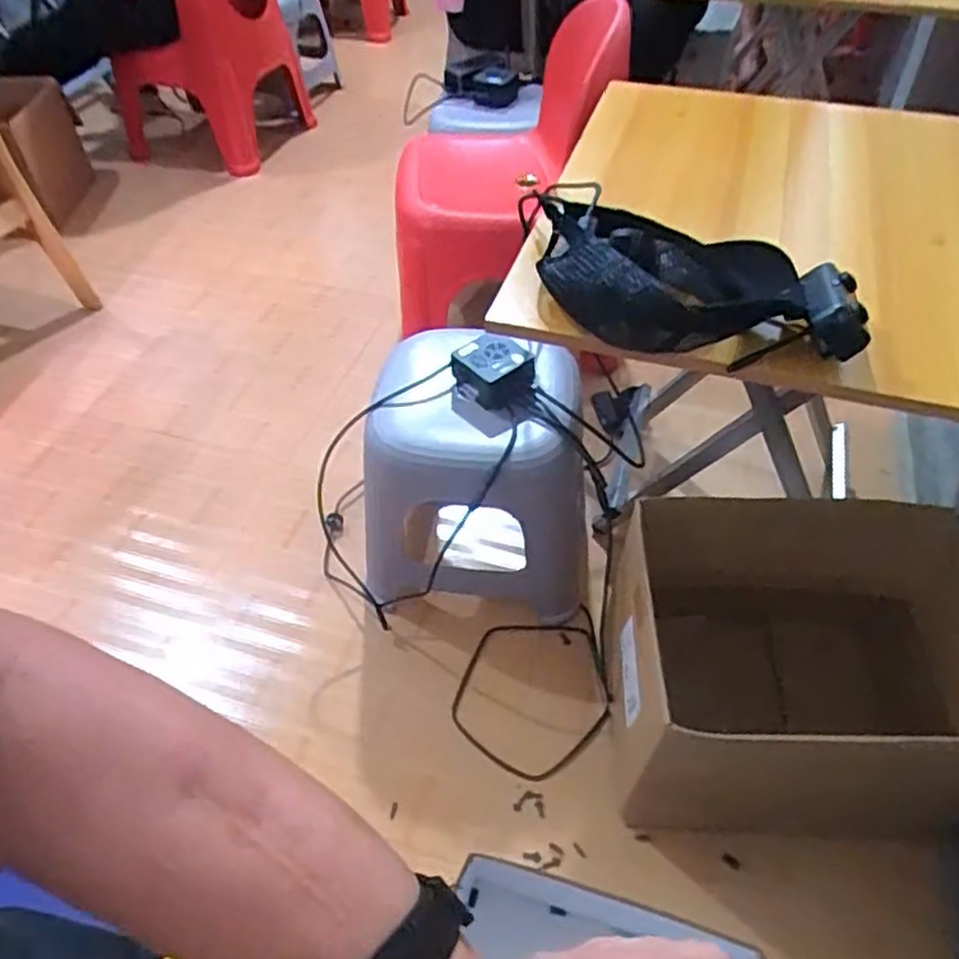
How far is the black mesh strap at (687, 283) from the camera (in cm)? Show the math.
Edge pixels: (537, 261), (804, 320)
Real size ~ 24.2 cm
Size in pixels = sqrt((804 - 537)**2 + (320 - 261)**2) = 273 px
Focal length ~ 720 px
Depth = focal length * real size / size in pixels = 720 * 24.2 / 273 = 63.8 cm
